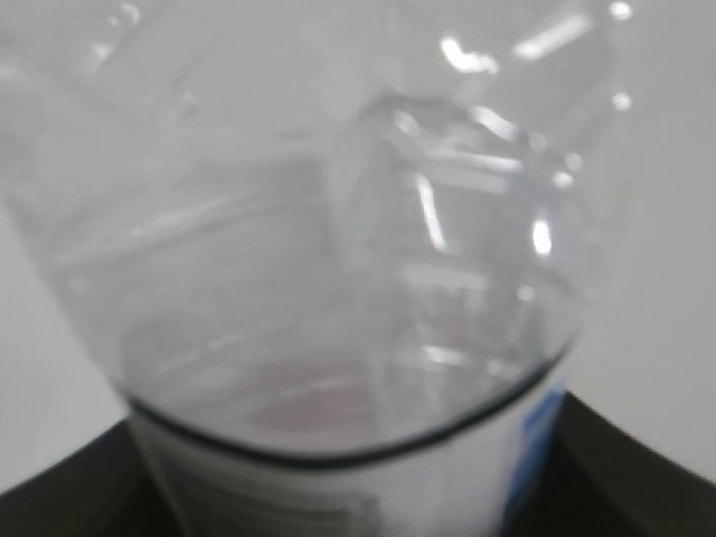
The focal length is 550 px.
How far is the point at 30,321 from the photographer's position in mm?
206

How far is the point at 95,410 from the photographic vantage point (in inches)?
9.35

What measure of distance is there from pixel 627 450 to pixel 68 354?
0.705ft

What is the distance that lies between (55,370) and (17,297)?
35 millimetres

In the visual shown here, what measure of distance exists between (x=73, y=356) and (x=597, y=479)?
0.709ft

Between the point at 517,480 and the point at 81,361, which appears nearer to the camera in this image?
the point at 517,480

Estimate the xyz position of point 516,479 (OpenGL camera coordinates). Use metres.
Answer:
(0.027, -0.040, -0.094)

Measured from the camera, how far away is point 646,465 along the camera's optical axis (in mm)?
73

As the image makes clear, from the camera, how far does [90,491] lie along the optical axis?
0.223 ft

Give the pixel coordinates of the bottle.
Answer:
[324, 256]

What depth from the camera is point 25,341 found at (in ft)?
0.667

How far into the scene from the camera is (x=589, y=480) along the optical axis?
0.070 meters

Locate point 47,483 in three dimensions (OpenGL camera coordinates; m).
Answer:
(-0.040, -0.030, -0.070)

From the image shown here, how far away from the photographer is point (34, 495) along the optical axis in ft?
0.220

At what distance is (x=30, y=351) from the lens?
0.205 m
